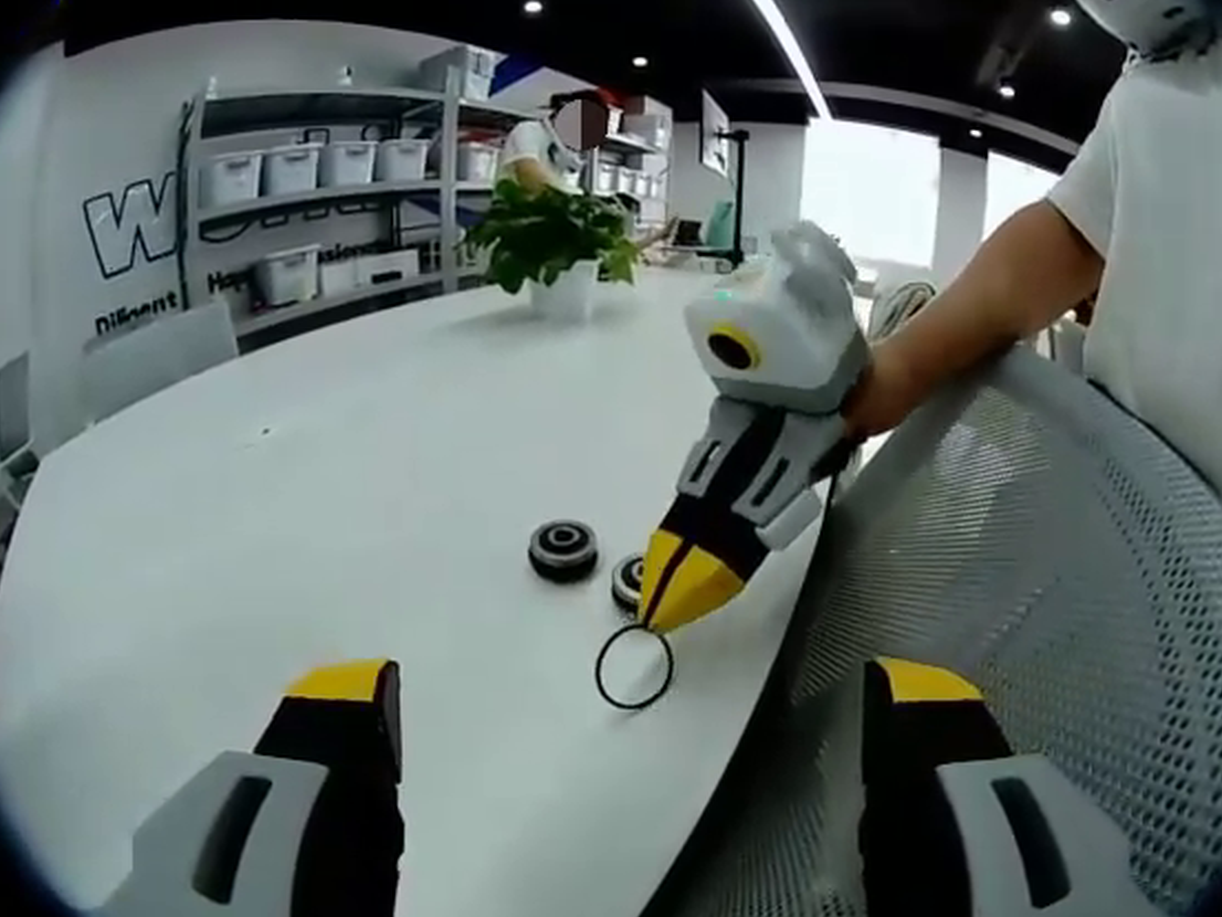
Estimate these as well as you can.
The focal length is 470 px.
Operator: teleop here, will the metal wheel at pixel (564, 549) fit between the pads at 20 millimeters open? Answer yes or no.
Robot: No
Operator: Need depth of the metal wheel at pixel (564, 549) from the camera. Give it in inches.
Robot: 11.0 inches from the camera.
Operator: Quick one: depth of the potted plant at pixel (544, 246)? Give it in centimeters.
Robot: The depth is 82.6 centimeters.
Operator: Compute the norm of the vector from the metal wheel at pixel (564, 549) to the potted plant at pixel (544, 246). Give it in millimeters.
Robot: Roughly 736 millimeters.
